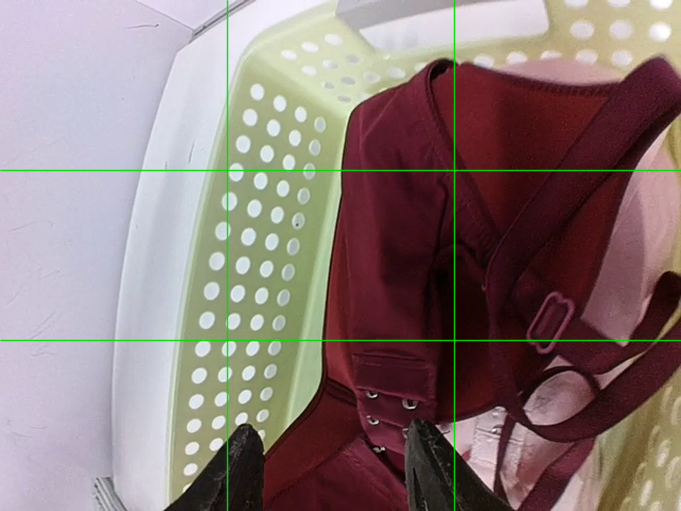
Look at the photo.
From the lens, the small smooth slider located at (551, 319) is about 8 centimeters away.
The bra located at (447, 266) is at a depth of 12 centimeters.
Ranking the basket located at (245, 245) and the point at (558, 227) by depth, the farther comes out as the basket located at (245, 245).
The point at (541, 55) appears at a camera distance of 11 centimeters.
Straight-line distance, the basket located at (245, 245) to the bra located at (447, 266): 10 centimeters.
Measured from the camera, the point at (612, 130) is 6 centimeters away.
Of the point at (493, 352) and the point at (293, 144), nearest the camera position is the point at (493, 352).
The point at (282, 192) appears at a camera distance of 19 centimeters.
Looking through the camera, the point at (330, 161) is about 21 centimeters away.
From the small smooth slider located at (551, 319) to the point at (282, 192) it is 15 centimeters.
